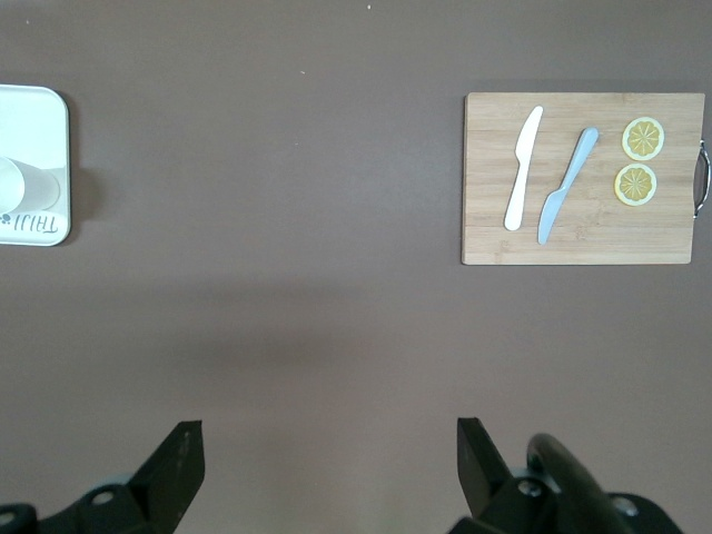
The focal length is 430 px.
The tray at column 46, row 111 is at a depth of 596 mm.
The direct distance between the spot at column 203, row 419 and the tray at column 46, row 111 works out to 496 mm.
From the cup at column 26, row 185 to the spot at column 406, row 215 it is 497 mm.
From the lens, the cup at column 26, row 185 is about 539 mm away.
